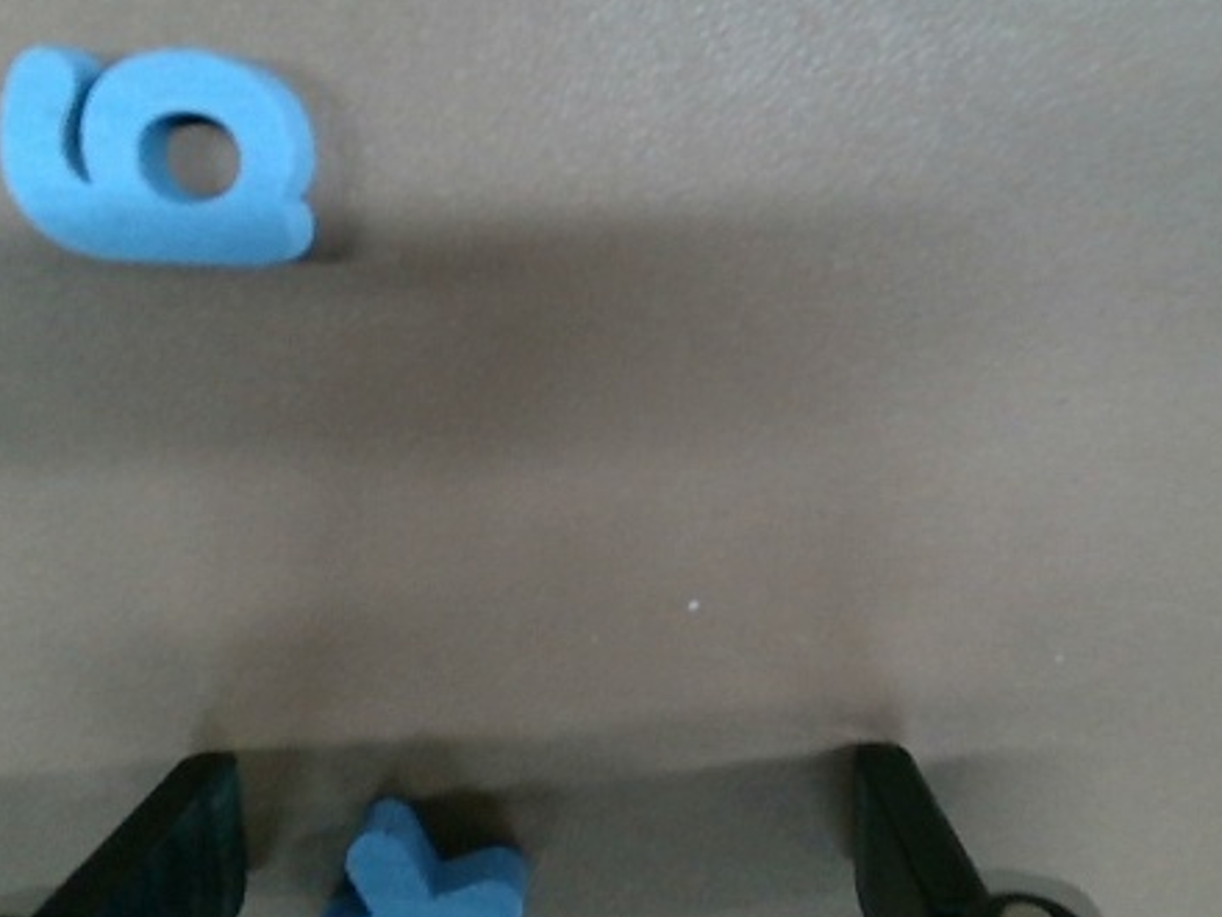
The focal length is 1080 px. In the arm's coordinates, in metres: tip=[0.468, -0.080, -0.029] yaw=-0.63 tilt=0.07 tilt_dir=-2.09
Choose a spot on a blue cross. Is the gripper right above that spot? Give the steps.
Blue cross: pixel (420, 901)
Spot straight below the gripper: (546, 776)
Offset right in the picture ≈ -0.015 m
Offset up in the picture ≈ -0.001 m
Picture right, in the arm's axes = (cos(yaw), sin(yaw)) = (cos(-0.63), sin(-0.63)) = (0.808, -0.589)
Picture up, in the arm's axes = (-sin(yaw), cos(yaw)) = (0.589, 0.808)
Move = offset right × picture right + offset up × picture up = -0.015 × (0.808, -0.589) + (-0.001) × (0.589, 0.808) = (-0.013, 0.008) m
Goal = tip + move = (0.468, -0.080) + (-0.013, 0.008) = (0.455, -0.072) m
Length of the move = √((-0.013)² + 0.008²) = 0.015 m
Lined up (within 0.02 m)? 0.015 < 0.02, so yes
